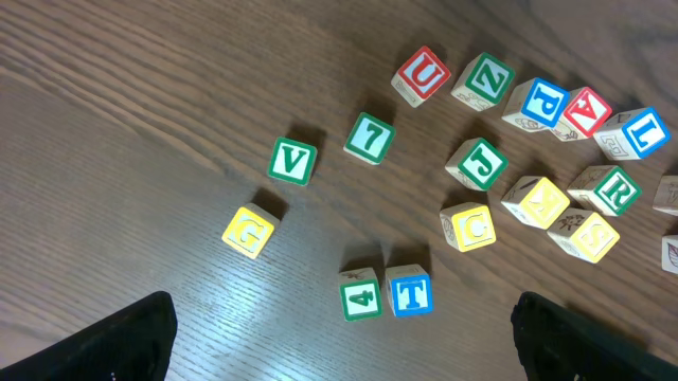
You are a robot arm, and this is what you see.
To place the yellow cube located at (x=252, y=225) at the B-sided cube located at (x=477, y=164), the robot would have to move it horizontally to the right in the image.
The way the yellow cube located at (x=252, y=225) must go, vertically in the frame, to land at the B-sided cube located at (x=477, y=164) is up.
